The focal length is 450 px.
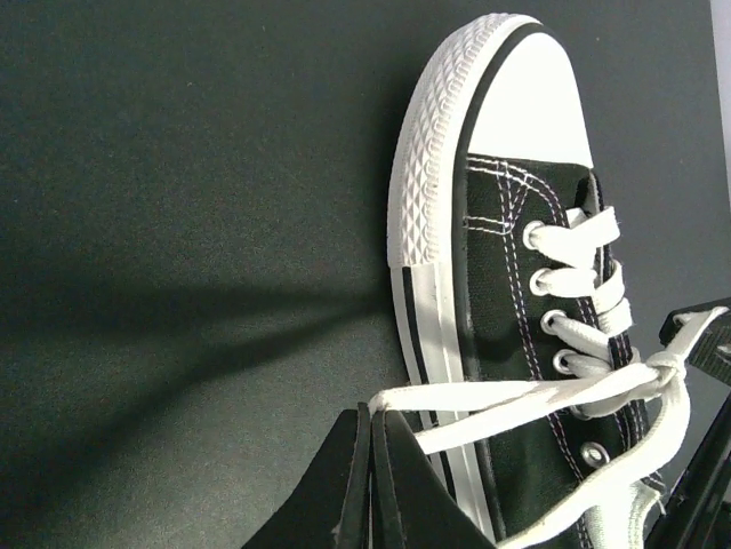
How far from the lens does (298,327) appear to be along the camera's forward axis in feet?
0.416

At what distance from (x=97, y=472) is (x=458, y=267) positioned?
103 mm

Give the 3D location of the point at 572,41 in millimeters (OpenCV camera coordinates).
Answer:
(122, -140, 263)

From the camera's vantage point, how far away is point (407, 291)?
5.55 inches

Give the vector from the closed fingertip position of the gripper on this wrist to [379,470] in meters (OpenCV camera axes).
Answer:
(0.001, -0.004, -0.027)

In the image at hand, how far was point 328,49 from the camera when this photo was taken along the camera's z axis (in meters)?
0.139

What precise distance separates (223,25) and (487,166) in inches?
3.22

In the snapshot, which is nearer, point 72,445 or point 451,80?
point 72,445

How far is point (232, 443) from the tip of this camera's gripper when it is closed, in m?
0.039

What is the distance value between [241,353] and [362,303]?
4.3 cm

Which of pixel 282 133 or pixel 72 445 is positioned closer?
pixel 72 445

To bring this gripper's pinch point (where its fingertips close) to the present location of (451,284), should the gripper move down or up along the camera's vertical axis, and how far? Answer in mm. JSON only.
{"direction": "up", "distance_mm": 31}

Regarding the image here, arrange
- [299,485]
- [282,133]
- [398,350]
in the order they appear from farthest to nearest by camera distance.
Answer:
[398,350]
[282,133]
[299,485]

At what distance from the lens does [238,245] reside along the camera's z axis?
116 millimetres

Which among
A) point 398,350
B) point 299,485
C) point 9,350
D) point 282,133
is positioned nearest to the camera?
point 299,485

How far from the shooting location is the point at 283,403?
12.2cm

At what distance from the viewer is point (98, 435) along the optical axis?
93mm

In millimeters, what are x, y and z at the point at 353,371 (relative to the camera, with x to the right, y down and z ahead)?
(-4, 29, 139)

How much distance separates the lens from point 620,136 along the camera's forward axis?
309 millimetres

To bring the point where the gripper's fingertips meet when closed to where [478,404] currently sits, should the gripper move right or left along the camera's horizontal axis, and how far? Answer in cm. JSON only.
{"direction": "right", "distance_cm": 2.7}

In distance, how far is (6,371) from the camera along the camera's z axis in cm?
8.3

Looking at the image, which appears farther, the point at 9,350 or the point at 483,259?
the point at 483,259

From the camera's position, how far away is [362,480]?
0.066m

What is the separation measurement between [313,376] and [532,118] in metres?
0.105

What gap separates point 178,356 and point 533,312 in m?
0.111

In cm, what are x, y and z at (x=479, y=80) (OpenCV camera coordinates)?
(3.3, -5.9, 13.3)

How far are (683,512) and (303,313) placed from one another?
1.337ft
